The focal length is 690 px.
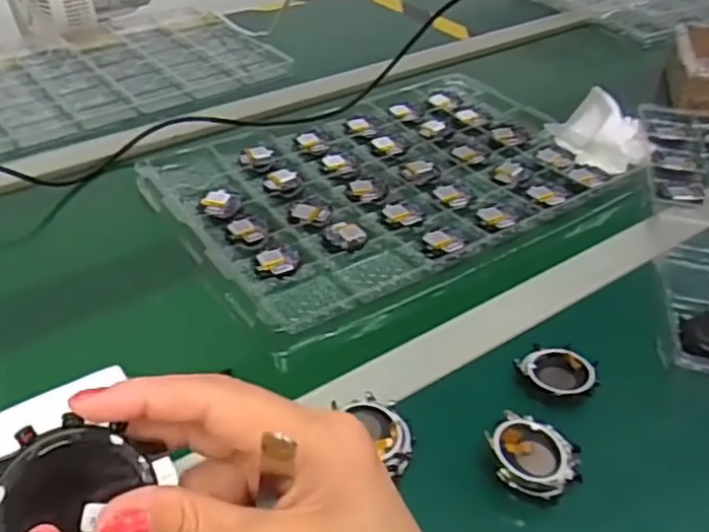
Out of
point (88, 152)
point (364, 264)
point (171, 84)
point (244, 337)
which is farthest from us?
point (171, 84)

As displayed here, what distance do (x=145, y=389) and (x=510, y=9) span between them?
39.33 inches

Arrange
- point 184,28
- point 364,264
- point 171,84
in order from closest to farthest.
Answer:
point 364,264
point 171,84
point 184,28

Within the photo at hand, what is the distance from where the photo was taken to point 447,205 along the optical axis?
67.4cm

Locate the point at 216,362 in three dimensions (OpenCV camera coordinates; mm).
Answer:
(-104, 73, 524)

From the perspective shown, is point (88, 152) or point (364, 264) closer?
point (364, 264)

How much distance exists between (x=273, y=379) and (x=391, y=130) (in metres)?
0.367

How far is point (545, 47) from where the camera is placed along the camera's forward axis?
1.141 meters

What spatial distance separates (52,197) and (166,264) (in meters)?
0.184

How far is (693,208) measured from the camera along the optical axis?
66.1 centimetres

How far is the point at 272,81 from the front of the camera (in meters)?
0.896

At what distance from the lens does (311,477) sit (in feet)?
0.651

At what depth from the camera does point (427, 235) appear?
63.5cm

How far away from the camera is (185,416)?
198 millimetres

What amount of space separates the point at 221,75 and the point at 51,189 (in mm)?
292

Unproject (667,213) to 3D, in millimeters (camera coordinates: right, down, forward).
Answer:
(296, -49, 654)

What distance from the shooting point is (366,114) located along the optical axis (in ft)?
2.699

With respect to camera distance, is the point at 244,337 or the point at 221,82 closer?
the point at 244,337

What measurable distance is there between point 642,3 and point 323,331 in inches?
31.42

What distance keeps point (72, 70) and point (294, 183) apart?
1.331 ft

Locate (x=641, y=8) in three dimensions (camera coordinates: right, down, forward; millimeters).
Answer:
(427, -383, 1028)

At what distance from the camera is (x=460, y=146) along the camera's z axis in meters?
0.763

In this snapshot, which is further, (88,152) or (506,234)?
(88,152)
